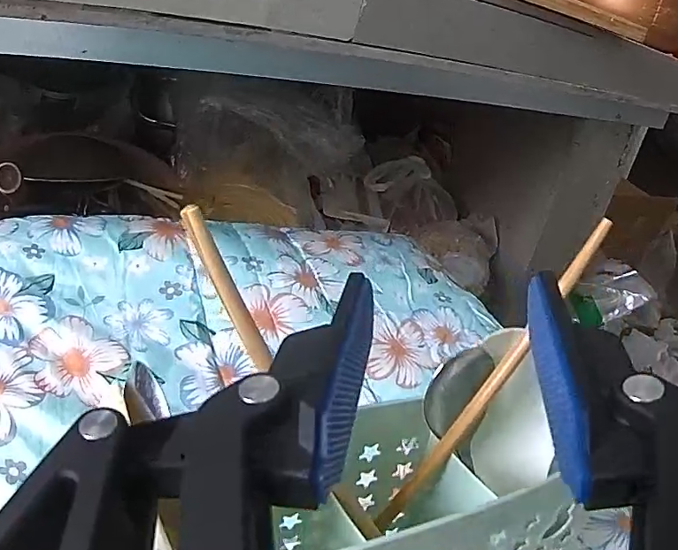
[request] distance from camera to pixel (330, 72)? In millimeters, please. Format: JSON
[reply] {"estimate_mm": 437}
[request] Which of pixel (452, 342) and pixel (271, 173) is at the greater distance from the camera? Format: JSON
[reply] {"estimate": "pixel (271, 173)"}
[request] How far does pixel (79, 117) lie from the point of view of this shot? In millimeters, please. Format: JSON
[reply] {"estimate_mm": 714}
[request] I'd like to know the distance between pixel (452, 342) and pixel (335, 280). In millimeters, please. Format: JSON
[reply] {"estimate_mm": 111}
